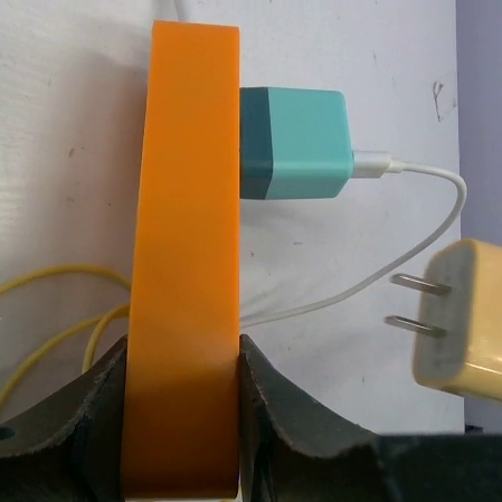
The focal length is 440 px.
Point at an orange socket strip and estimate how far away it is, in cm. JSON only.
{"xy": [180, 427], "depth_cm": 11.5}
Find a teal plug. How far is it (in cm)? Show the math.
Location: (295, 140)
Opposite edges: (296, 90), (296, 198)
Span in the image = 198 - 90 = 108 px
Physical span ≈ 4.3 cm
Depth = focal length · physical span / span in the image = 440 · 4.3 / 108 = 17.5 cm
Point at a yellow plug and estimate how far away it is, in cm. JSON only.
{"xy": [489, 324], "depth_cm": 12.9}
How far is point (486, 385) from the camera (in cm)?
12.8
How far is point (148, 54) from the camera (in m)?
0.191
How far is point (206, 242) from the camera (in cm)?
12.9
